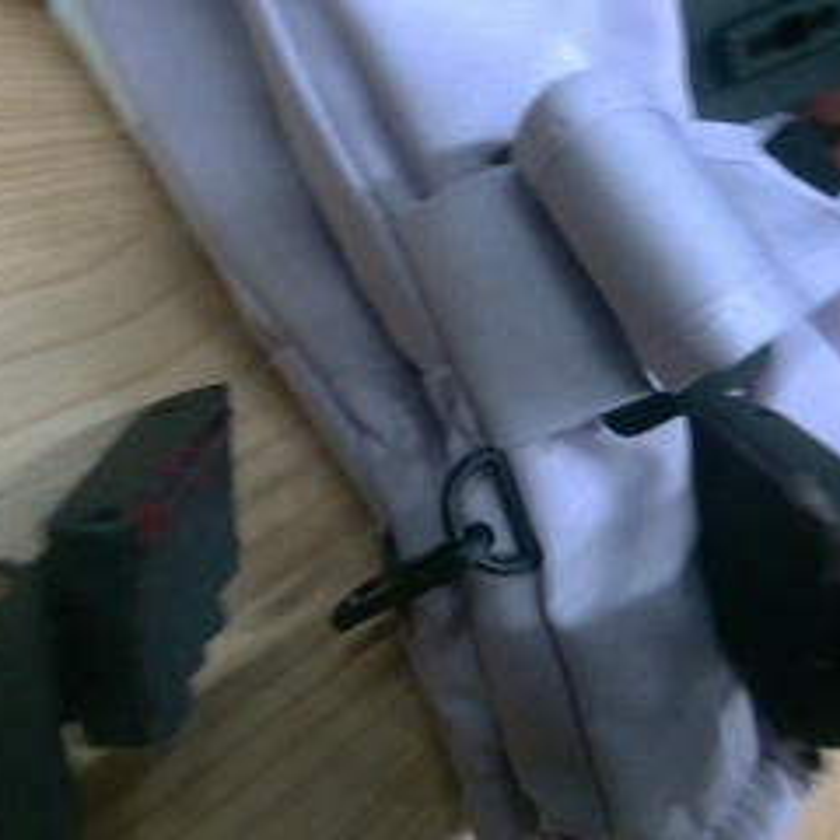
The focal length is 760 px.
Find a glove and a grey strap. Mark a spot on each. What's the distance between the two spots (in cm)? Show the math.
Glove: pixel (617, 351), depth ≈ 7.7 cm
Grey strap: pixel (516, 299), depth ≈ 7.9 cm
Gap in the image plane ≈ 1.1 cm
Depth gap = 7.9 - 7.7 = 0.2 cm
Straight-line distance = √(gap in the image plane² + depth gap²) = √(1.1² + 0.2²) = 1.1 cm
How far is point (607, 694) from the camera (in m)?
0.083
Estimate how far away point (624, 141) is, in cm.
7.1
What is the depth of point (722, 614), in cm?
8.6
